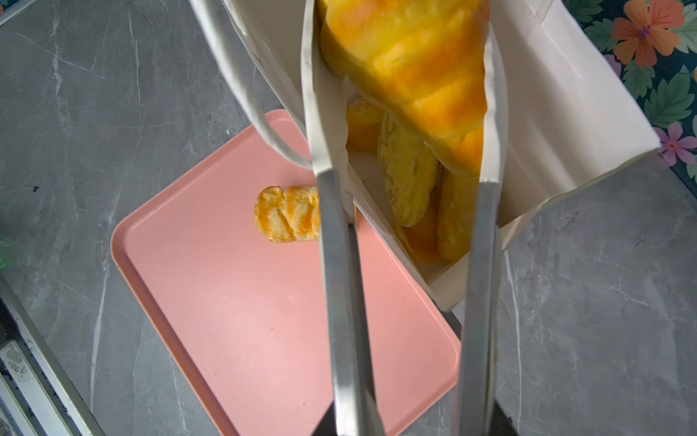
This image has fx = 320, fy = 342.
1. Can you estimate how far the spot at (x=110, y=258) is from the ridged croissant located at (x=403, y=50) in cm? No need to be exact. Digits only.
47
2. Can you estimate how far the spot at (x=87, y=365) is from the spot at (x=377, y=94) in cm? No need to be exact. Digits only.
49
3. Can you estimate how far the spot at (x=636, y=143) is from the spot at (x=338, y=48) in cm? No need to be exact. Digits only.
12
4. Can you estimate how far the spot at (x=260, y=228) is from the spot at (x=415, y=49) in cm? No need to be exact. Digits only.
30
